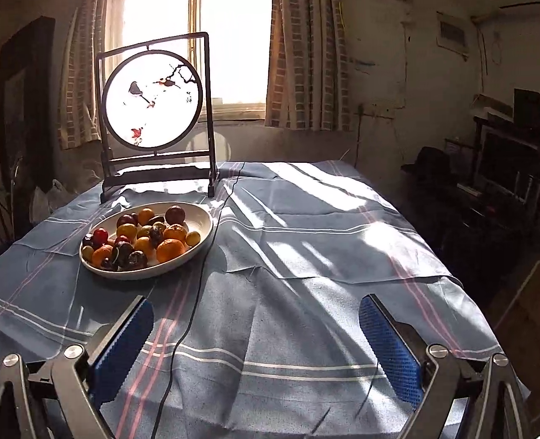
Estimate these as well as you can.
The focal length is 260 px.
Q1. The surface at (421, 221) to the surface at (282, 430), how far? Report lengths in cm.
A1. My estimate is 128.6 cm.

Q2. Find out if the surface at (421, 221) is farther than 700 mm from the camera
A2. yes

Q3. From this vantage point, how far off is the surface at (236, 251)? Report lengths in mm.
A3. I'd estimate 412 mm.

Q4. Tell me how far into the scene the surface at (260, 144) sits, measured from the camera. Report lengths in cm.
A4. Depth: 134.6 cm.

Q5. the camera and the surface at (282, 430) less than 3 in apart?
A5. no

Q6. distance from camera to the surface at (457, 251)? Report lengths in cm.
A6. Approximately 89.2 cm.

